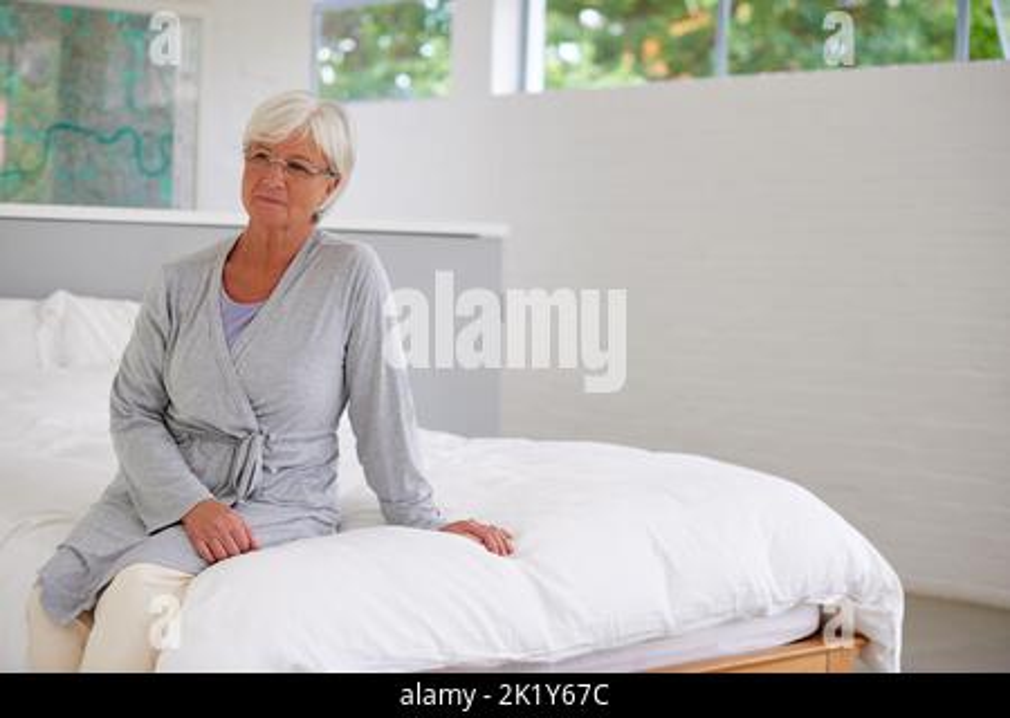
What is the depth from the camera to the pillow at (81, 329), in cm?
398.0
